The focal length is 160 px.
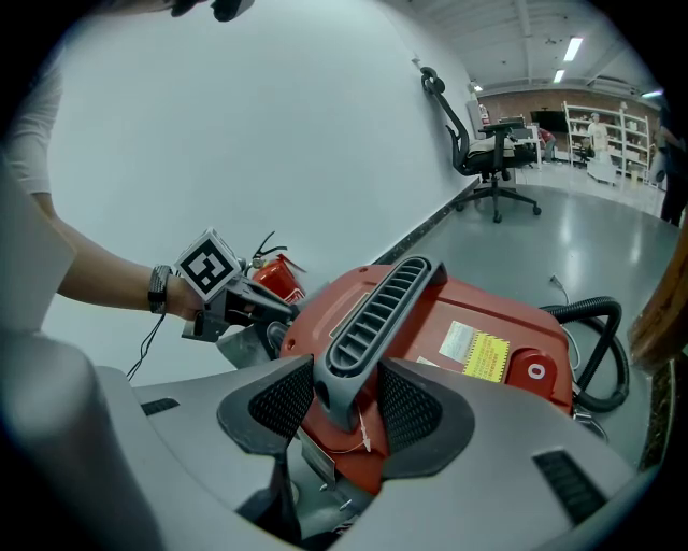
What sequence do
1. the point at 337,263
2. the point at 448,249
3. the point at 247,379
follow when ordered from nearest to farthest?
the point at 247,379 → the point at 337,263 → the point at 448,249

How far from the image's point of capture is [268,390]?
6.5cm

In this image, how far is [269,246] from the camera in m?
0.562

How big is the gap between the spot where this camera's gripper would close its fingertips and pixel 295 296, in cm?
45.6

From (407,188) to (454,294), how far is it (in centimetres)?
96.8

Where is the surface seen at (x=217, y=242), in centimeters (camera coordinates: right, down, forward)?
(-16.0, -4.4, 17.1)

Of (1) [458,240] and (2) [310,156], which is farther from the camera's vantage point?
(1) [458,240]

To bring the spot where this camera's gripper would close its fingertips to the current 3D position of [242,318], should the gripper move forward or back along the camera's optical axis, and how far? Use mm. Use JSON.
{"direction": "forward", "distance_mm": 126}

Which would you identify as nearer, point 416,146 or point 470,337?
point 470,337

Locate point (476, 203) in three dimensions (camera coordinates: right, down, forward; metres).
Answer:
(1.202, -0.677, 1.167)

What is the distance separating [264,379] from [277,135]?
2.340 feet

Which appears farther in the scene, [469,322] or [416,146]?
[416,146]

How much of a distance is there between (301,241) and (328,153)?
1.268ft

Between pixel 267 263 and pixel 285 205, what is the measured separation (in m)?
0.230

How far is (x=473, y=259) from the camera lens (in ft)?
2.386

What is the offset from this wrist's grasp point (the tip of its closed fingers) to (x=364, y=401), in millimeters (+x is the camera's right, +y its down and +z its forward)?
(21, 37, -6)

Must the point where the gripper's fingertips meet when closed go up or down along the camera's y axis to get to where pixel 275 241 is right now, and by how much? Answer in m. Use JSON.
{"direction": "up", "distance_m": 0.189}

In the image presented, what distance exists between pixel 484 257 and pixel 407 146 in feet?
2.534

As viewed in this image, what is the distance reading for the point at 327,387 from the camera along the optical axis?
3.44 inches

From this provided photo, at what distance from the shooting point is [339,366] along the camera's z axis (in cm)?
9.1

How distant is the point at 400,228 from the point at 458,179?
3.299ft

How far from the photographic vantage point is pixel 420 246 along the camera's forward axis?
1000 millimetres

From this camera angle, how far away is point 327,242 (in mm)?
690

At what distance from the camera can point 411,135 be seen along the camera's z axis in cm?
77.1

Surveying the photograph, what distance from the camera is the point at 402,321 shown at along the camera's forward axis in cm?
10.2

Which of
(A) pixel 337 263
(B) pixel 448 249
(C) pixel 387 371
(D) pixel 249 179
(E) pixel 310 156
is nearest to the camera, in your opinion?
(C) pixel 387 371

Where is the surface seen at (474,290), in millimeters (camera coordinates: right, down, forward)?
(115, 11, 122)
